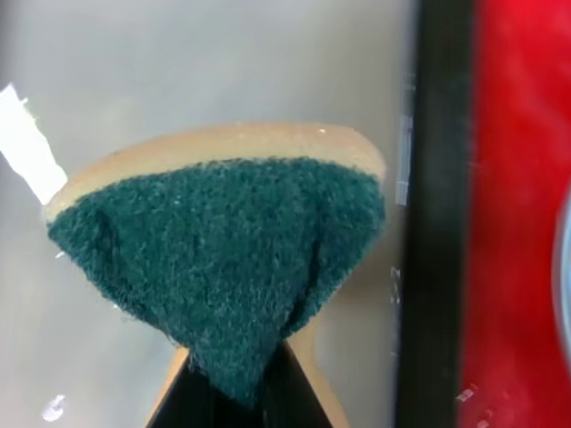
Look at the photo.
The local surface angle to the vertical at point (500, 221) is 90°.
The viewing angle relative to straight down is 4°.
